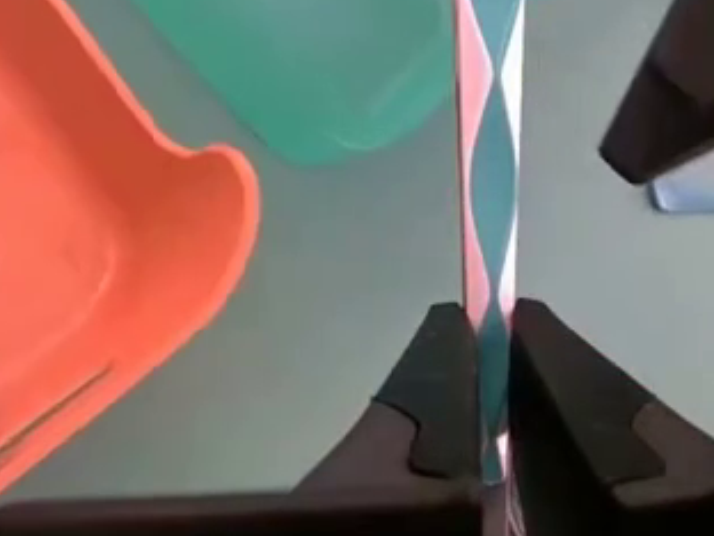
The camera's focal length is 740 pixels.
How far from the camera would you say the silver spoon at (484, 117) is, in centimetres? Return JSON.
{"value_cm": 9.1}
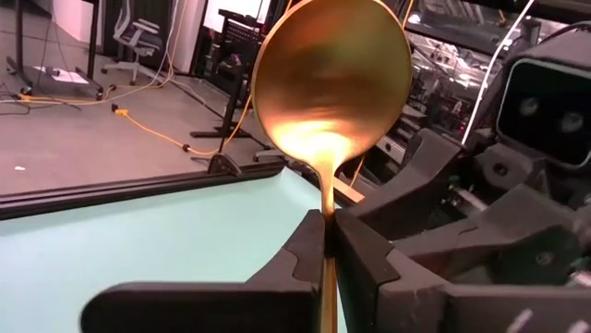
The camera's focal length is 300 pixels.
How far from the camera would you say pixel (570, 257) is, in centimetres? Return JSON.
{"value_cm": 12.3}
